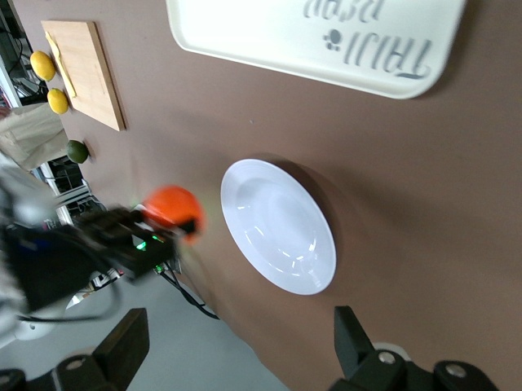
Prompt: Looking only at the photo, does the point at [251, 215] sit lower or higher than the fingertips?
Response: Higher

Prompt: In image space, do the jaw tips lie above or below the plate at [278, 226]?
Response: Below

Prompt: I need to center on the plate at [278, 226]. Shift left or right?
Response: Right

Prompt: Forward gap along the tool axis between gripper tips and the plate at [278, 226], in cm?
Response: 32.1cm

